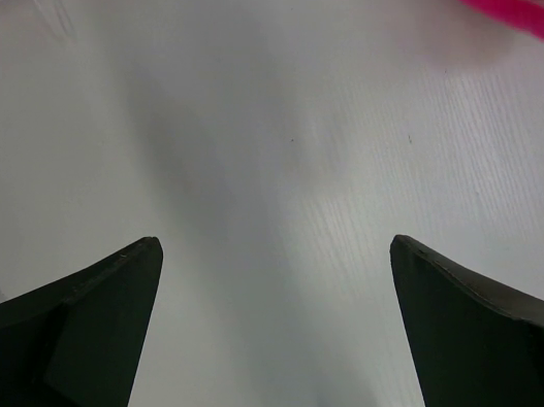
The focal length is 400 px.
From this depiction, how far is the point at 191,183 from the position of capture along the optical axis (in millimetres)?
305

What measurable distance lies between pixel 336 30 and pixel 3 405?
0.273 metres

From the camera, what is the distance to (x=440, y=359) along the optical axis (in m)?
0.106

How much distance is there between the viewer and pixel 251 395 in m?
0.348

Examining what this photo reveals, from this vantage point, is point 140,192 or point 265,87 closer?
point 265,87

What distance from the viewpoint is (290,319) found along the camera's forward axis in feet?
1.080

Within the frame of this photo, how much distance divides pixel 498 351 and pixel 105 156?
28.8cm

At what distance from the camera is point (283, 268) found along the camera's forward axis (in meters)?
0.319

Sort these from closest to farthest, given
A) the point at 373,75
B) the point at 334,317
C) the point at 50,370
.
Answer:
the point at 50,370 < the point at 373,75 < the point at 334,317

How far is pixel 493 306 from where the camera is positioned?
8.2 cm

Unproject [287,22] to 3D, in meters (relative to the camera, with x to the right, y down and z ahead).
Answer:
(0.011, -0.126, 0.275)

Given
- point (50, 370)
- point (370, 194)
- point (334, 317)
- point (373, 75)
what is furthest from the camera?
point (334, 317)

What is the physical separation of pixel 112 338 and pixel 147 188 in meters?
0.211

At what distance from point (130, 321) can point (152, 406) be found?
282 mm

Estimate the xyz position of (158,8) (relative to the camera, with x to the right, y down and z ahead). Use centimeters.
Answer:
(-7.9, -13.5, 27.5)

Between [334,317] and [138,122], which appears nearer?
[138,122]

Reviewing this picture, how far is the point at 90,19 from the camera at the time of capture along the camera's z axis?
0.912 feet

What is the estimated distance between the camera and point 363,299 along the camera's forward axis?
323 millimetres

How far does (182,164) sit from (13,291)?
0.181m

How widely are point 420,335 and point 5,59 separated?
1.061ft

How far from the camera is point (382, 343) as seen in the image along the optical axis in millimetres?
332

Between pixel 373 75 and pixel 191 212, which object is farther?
pixel 191 212

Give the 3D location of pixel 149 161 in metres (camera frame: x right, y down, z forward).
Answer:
(-0.092, -0.032, 0.301)
